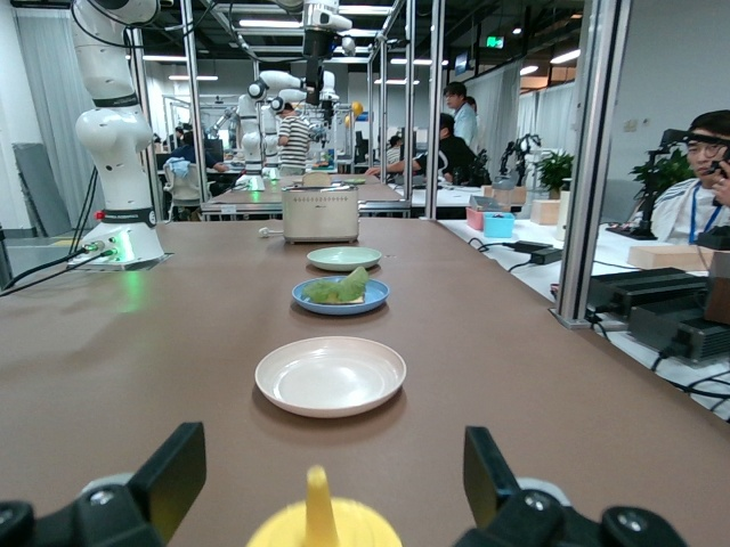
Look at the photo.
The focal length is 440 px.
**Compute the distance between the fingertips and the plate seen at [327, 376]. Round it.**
The fingertips are 18 inches from the plate seen at [327, 376].

